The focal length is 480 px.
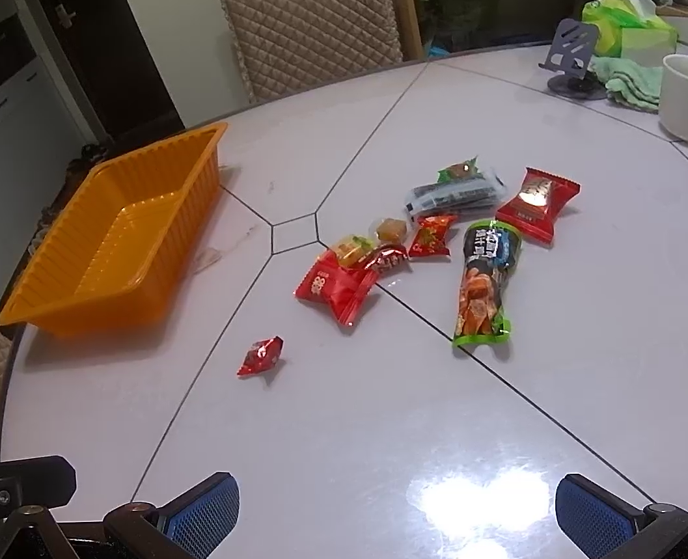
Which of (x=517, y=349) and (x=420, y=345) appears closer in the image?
(x=517, y=349)

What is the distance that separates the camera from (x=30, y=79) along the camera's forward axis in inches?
93.69

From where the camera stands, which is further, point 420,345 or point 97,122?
point 97,122

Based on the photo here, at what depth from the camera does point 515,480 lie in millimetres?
255

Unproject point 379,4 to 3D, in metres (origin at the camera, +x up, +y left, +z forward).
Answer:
(0.734, -0.072, 1.141)

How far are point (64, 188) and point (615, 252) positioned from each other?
3047 millimetres

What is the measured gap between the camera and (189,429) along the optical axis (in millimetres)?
345

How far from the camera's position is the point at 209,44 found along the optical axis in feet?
4.608

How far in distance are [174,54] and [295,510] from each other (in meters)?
1.535

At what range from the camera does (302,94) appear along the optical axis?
729 millimetres

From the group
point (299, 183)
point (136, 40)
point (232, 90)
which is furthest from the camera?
point (136, 40)

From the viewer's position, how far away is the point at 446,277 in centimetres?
38.0

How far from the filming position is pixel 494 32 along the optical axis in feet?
4.535

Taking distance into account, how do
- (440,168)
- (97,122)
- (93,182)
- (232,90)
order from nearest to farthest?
(440,168), (93,182), (232,90), (97,122)

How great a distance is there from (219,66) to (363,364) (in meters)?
1.431

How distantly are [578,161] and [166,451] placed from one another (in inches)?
18.32

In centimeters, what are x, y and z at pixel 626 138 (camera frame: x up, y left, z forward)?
(17.0, -30.6, 46.3)

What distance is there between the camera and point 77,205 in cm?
55.6

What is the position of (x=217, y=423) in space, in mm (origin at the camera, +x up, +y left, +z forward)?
(-104, 95, 341)

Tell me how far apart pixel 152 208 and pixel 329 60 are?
84.0 cm

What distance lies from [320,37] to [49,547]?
1.336m

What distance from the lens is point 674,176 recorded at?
0.404 metres

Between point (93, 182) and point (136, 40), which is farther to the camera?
point (136, 40)
